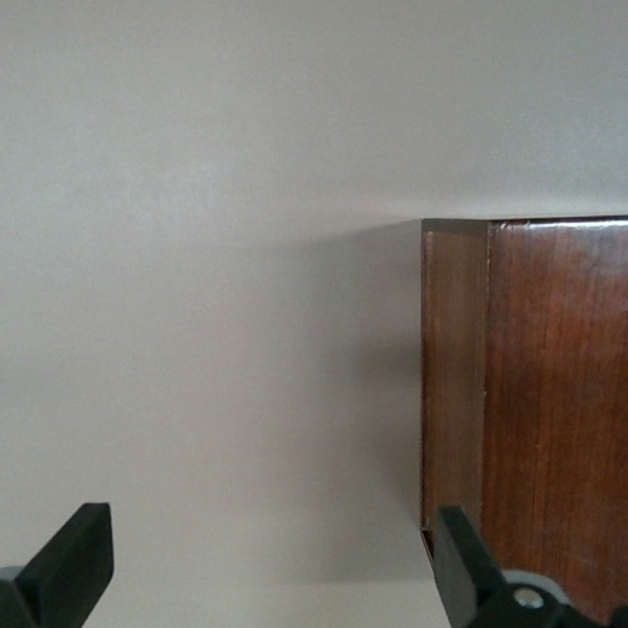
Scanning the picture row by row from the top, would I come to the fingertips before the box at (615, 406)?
no
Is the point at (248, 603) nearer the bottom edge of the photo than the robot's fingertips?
yes
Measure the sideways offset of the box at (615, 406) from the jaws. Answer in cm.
21.7 right
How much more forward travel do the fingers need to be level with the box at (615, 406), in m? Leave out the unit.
0.203
